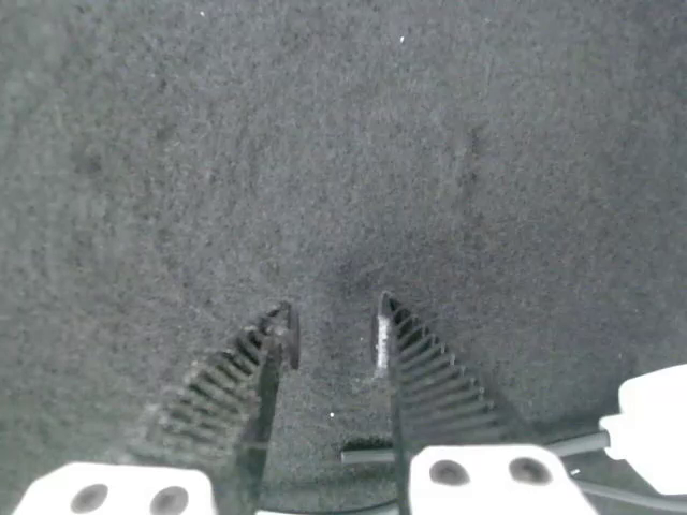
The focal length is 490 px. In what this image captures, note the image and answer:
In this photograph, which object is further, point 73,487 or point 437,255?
point 437,255

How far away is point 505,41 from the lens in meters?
0.124

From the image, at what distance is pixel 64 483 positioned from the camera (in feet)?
0.225

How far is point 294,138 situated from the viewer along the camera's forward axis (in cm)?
12.9

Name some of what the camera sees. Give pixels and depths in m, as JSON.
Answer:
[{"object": "white block", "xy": [654, 410], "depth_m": 0.137}]

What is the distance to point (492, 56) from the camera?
12.4 centimetres

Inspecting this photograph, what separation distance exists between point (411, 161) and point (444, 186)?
1.1cm

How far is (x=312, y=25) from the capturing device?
0.407 ft

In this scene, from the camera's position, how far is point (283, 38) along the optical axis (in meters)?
0.125

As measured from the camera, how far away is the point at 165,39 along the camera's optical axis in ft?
0.411

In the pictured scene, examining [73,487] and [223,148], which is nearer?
[73,487]

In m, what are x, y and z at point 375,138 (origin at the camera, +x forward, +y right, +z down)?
(0.128, 0.010, -0.029)

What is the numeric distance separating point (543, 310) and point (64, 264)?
0.439 ft

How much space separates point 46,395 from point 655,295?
6.90 inches

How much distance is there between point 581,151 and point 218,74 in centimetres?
9.7

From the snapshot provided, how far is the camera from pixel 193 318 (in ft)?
0.454

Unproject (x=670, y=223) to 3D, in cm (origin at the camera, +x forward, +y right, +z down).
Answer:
(13.1, 8.9, -0.7)
